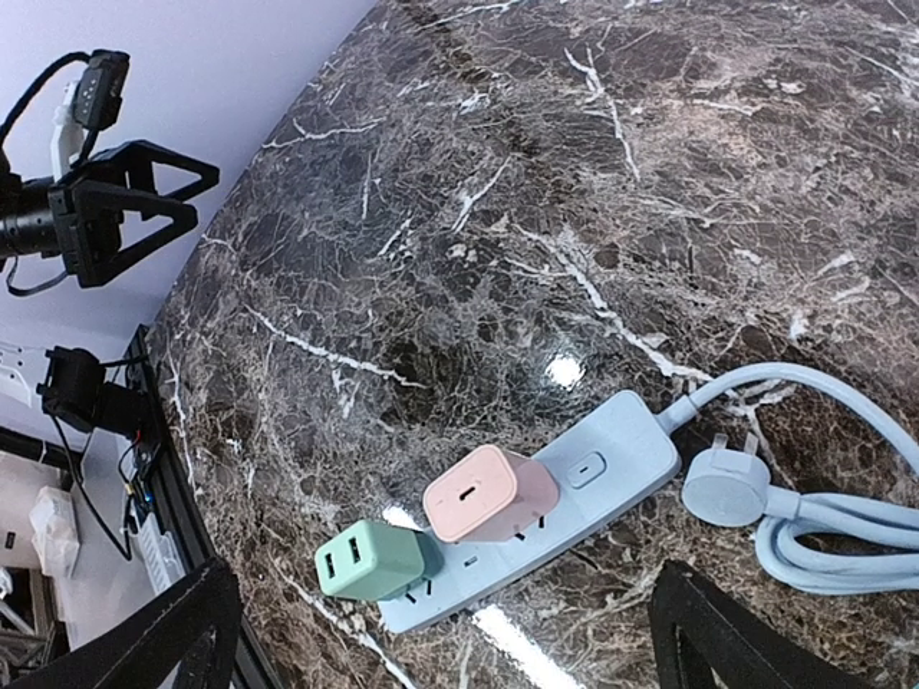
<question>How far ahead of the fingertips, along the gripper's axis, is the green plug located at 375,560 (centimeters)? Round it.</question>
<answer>8 centimeters</answer>
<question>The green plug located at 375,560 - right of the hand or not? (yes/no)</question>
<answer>no</answer>
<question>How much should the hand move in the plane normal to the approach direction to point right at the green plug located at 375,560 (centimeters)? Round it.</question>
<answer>3 centimeters to the left, then 8 centimeters down</answer>
